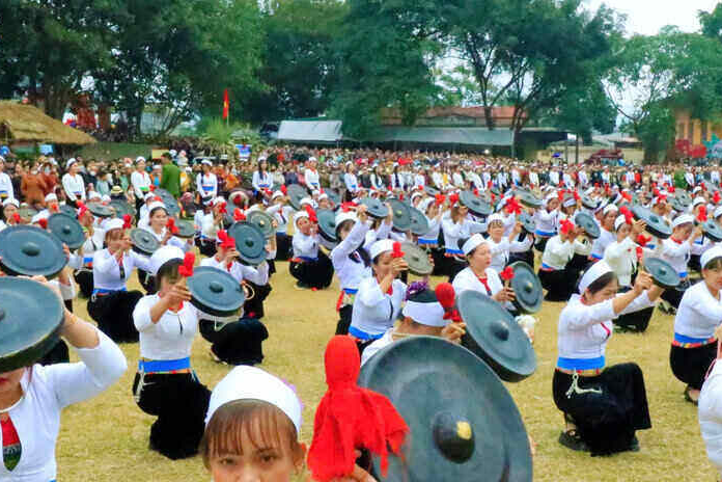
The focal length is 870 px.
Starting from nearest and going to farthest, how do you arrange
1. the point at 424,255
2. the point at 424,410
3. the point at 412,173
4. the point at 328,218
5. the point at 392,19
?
the point at 424,410
the point at 424,255
the point at 328,218
the point at 412,173
the point at 392,19

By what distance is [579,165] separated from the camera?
44.2 m

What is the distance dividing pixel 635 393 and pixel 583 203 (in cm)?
1434

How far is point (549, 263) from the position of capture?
1495 centimetres

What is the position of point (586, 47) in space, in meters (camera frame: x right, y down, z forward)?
(13.95, -11.94, 53.08)

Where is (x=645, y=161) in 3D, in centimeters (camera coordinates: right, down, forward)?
(1793, -502, 5343)

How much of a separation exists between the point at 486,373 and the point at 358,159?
40.0m

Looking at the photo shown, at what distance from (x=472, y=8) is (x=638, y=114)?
12.0 metres

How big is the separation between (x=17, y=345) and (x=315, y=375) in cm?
682

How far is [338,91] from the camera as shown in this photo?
56321 millimetres

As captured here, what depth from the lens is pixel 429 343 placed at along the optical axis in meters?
2.29

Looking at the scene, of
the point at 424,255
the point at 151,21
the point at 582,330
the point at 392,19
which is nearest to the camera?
the point at 582,330

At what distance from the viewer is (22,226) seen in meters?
7.99

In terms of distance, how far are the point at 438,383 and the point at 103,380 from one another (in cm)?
215

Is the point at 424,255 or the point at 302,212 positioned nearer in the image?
the point at 424,255

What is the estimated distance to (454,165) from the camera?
3724 cm

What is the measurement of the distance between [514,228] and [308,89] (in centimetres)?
5590

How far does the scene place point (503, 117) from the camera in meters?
66.5

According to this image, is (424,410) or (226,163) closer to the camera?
(424,410)

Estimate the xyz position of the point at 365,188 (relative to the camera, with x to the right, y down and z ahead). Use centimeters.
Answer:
(20, -180, 3037)

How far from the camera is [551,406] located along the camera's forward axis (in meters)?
8.74

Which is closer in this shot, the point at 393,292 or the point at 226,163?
the point at 393,292

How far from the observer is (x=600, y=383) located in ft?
24.1
